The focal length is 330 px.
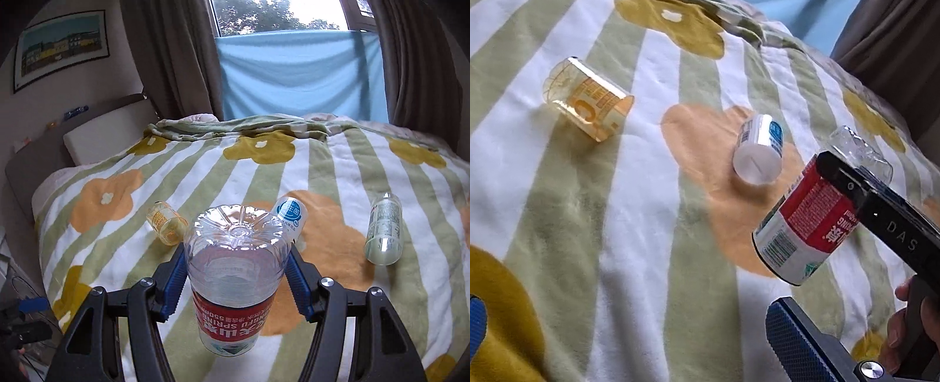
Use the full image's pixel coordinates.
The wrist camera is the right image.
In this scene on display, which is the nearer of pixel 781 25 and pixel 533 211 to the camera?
pixel 533 211

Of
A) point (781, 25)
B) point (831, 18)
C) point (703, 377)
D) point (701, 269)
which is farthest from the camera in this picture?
point (831, 18)

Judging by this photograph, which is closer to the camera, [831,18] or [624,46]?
[624,46]

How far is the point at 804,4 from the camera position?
1162mm

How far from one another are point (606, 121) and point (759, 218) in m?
0.195

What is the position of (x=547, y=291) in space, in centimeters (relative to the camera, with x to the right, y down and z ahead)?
(-10.6, 7.0, 20.4)

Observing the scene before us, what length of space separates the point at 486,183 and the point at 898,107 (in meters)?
1.560

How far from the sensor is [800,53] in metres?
0.789

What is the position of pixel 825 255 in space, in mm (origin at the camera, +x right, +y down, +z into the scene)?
(99, 50, 253)

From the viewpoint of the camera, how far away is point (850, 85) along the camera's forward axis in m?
1.033

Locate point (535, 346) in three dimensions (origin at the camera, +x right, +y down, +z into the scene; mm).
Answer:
(-104, 101, 175)

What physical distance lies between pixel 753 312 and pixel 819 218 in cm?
11.2

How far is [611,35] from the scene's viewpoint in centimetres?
47.7

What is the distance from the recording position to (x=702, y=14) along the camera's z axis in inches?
26.42

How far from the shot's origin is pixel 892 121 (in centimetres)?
108.2

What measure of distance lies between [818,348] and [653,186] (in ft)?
0.829

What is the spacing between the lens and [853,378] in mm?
72

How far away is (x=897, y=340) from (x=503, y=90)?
42.4 cm

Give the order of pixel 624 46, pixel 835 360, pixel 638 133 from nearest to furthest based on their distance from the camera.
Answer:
pixel 835 360, pixel 638 133, pixel 624 46

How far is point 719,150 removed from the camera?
1.394 feet

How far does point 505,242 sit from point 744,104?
1.430 feet

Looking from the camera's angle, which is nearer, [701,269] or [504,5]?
[701,269]

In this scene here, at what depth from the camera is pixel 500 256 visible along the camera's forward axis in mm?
198
